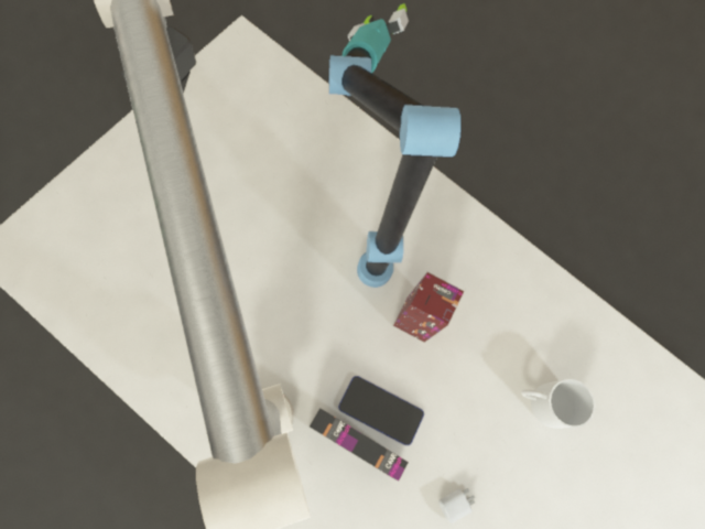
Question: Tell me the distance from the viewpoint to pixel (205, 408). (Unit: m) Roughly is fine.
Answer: Roughly 0.53 m.

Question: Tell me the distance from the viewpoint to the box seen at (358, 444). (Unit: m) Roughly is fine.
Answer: Roughly 0.98 m.

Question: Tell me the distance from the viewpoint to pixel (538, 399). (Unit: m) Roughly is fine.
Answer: Roughly 1.09 m.

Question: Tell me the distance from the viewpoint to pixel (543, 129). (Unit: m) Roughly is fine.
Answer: Roughly 2.01 m.

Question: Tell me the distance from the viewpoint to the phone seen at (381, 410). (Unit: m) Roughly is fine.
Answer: Roughly 1.08 m.

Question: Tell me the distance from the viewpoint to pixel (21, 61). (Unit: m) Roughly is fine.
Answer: Roughly 1.91 m.

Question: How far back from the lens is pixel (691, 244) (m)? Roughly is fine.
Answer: 1.93 m.

